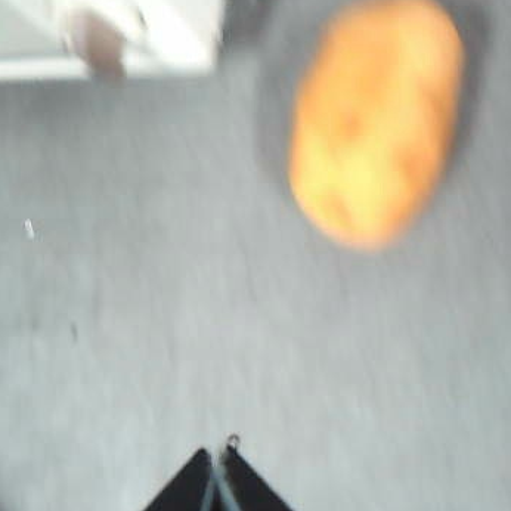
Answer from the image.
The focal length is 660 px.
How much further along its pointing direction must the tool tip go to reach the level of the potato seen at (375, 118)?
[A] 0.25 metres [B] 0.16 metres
B

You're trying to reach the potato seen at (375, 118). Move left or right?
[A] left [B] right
B

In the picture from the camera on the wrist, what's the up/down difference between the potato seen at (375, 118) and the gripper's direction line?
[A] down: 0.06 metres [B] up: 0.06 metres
B

